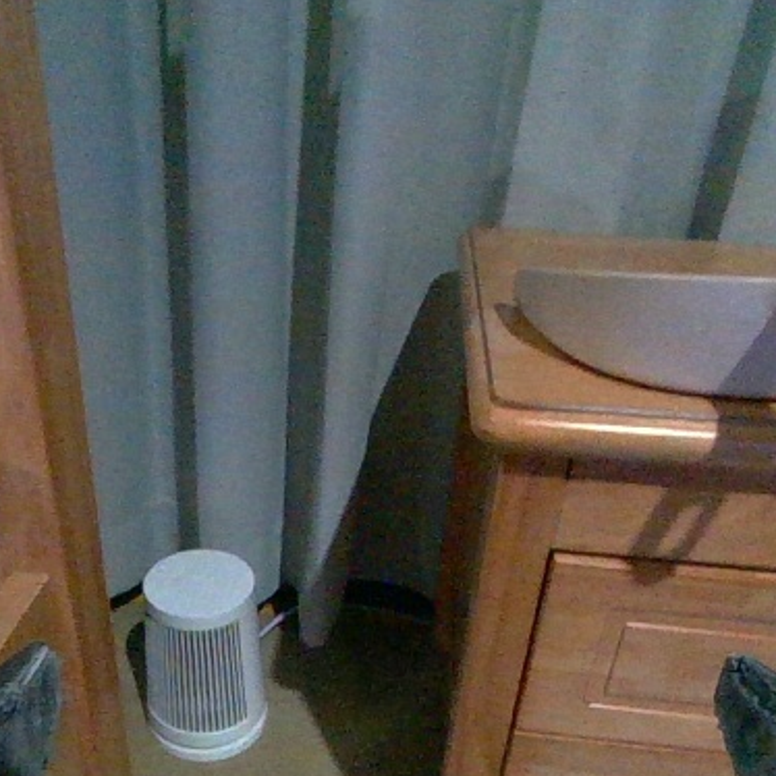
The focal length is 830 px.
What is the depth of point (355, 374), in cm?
78.3
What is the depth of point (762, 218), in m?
0.703
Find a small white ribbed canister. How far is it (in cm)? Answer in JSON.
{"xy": [204, 660], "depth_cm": 78.5}
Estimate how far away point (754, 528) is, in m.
0.443
